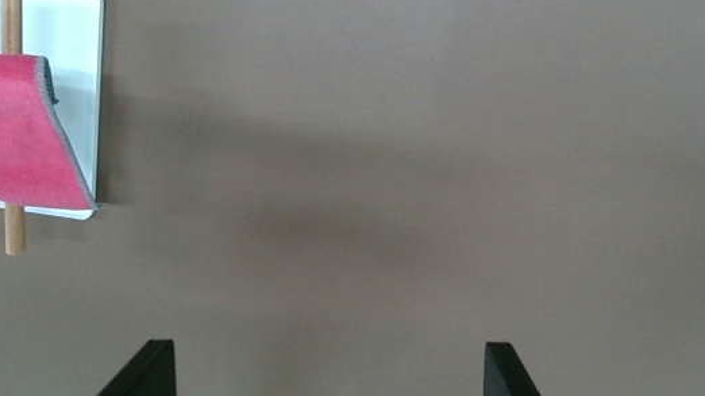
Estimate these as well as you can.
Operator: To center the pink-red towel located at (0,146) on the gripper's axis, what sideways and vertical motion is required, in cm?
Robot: The sideways and vertical offset from the gripper's axis to the pink-red towel located at (0,146) is 28.7 cm left and 4.5 cm up.
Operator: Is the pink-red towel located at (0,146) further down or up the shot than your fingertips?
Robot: The pink-red towel located at (0,146) is further up in the shot.
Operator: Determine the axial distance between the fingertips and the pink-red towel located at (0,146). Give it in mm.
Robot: Roughly 261 mm.
